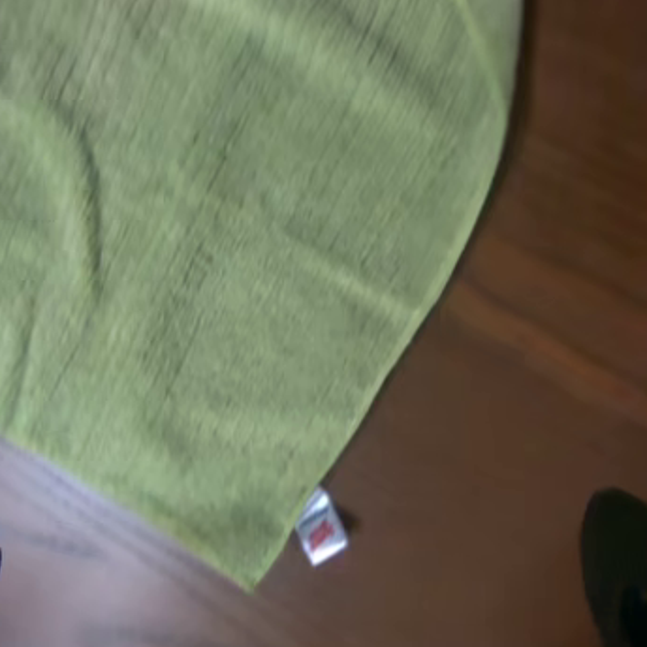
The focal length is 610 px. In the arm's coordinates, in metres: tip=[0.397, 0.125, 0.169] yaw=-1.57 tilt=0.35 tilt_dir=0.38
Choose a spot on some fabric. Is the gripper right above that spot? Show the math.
Fabric: pixel (136, 194)
Going straight down, the gripper lands at: (334, 351)
Offset right in the picture ≈ -0.090 m
Offset up in the picture ≈ 0.069 m
Picture right, in the arm's axes = (cos(yaw), sin(yaw)) = (cos(-1.57), sin(-1.57)) = (0.001, -1.000)
Picture up, in the arm's axes = (-sin(yaw), cos(yaw)) = (1.000, 0.001)
Move = offset right × picture right + offset up × picture up = -0.090 × (0.001, -1.000) + 0.069 × (1.000, 0.001) = (0.069, 0.090) m
Goal = tip + move = (0.397, 0.125) + (0.069, 0.090) = (0.466, 0.215) m
Length of the move = √(0.069² + 0.090²) = 0.113 m
Lined up (within 0.02 m)? 0.113 ≥ 0.02, so no
